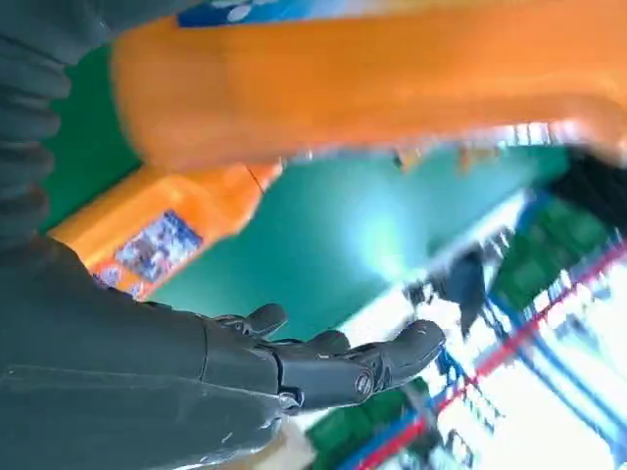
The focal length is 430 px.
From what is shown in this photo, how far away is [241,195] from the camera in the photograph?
1.072 ft

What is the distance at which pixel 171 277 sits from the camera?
0.427 metres

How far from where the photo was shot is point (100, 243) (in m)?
0.304

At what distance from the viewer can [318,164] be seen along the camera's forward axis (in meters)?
0.434
